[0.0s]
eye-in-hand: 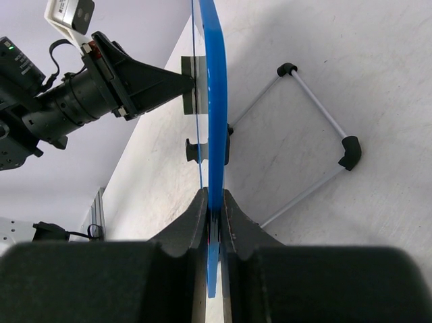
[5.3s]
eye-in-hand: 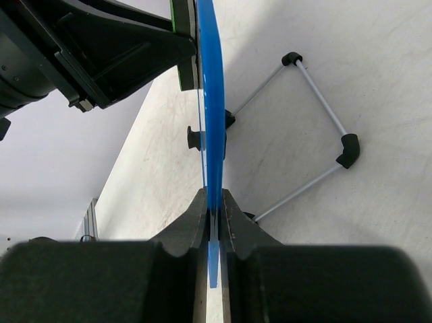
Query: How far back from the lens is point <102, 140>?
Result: 0.803 m
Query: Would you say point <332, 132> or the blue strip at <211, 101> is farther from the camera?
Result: Point <332, 132>
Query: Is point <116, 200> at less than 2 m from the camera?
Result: Yes
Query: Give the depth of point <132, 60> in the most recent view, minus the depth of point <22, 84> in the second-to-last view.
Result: -0.097 m
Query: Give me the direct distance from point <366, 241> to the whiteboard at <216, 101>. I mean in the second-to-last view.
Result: 0.142 m
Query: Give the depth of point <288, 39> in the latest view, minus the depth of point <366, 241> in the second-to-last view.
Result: 0.133 m
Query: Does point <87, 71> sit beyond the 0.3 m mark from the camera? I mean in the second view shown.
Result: No
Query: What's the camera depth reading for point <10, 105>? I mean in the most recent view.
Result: 0.212 m
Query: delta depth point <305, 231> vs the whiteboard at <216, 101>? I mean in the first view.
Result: 0.117 m
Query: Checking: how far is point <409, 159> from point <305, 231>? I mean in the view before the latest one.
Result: 0.086 m
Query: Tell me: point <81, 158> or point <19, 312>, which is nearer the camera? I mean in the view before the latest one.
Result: Point <19, 312>
